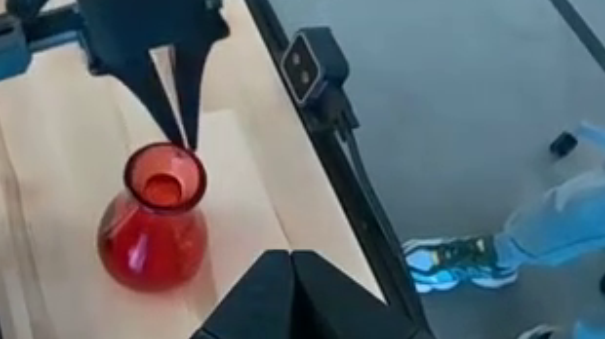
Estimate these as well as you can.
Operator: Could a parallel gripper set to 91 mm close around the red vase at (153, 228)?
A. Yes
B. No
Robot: A. Yes
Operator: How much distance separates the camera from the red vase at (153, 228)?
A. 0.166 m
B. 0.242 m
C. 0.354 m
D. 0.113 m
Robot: C. 0.354 m
